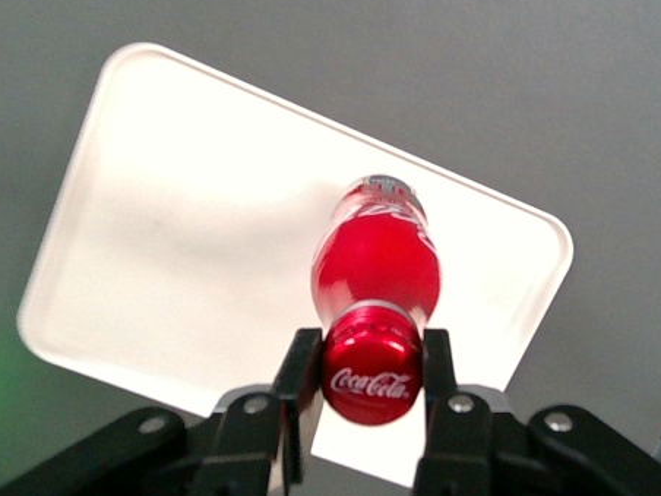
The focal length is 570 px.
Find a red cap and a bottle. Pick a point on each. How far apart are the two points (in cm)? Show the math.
Red cap: pixel (372, 356), depth ~ 13.6 cm
Bottle: pixel (375, 268), depth ~ 18.5 cm
Offset in the image plane ~ 1.3 cm
Depth offset = 18.5 - 13.6 = 4.9 cm
Straight-line distance = sqrt(offset in the image plane**2 + depth offset**2) = sqrt(1.3**2 + 4.9**2) = 5.1 cm
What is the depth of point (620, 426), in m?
0.496
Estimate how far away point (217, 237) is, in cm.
42.9
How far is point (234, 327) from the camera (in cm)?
44.5
